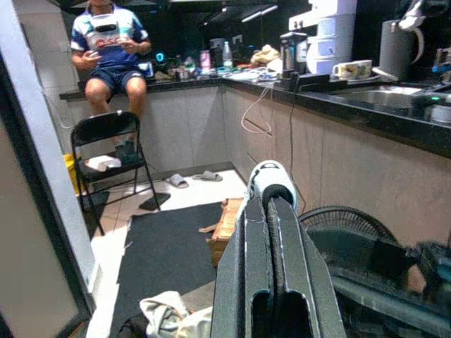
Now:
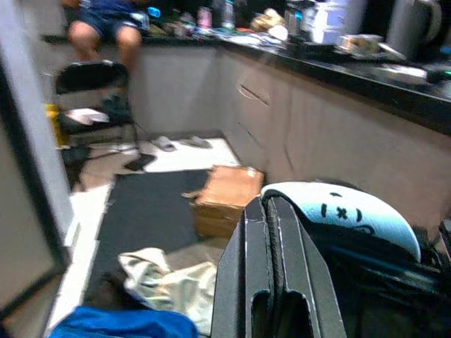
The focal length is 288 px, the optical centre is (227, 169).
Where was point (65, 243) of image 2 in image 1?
[88, 290]
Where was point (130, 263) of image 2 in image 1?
[149, 308]
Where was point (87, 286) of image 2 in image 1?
[109, 333]
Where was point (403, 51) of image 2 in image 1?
[394, 73]
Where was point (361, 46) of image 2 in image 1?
[355, 71]
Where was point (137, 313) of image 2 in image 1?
out of view
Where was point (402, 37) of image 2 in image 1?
[391, 61]
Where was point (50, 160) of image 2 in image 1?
[71, 211]
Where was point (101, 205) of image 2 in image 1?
[121, 247]
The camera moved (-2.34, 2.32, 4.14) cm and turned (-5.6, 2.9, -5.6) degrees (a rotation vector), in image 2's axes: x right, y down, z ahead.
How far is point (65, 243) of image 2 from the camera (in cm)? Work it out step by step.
Match in image 1: (88, 290)
Lens distortion: small
Corrected for the turn = (88, 290) rotated by (5.6, -2.9, 5.6) degrees = (65, 246)
Parallax in y = 246 − 243 = 3 px, too small to triangulate
Estimated depth ≈ 108.3 cm
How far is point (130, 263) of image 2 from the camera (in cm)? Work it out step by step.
Match in image 1: (149, 308)
Lens distortion: small
Corrected for the turn = (149, 308) rotated by (5.6, -2.9, 5.6) degrees = (125, 268)
Parallax in x = 125 − 130 = -5 px, too small to triangulate
Estimated depth ≈ 47.1 cm
